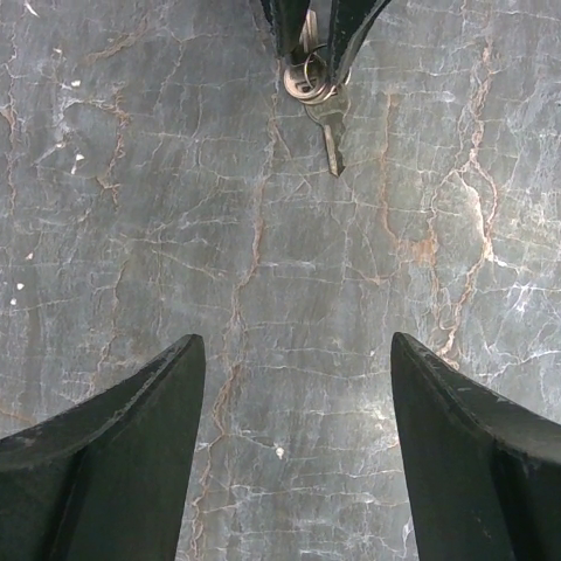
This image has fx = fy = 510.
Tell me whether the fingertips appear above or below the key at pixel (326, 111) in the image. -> below
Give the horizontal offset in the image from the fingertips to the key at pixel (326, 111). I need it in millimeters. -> right 13 mm
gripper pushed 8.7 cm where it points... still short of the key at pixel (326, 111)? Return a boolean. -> true
